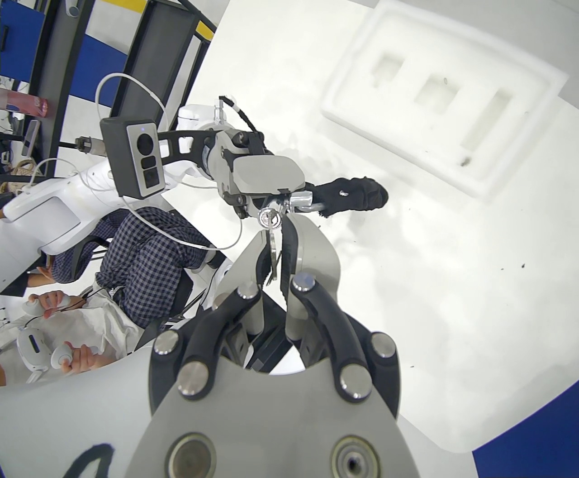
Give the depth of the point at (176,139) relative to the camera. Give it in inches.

9.0 in

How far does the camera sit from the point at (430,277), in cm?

37.8 cm

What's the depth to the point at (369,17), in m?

0.330 m

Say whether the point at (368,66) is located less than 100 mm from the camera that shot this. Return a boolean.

false

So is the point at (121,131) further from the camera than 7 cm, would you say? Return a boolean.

true

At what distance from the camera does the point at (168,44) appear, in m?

0.853 m

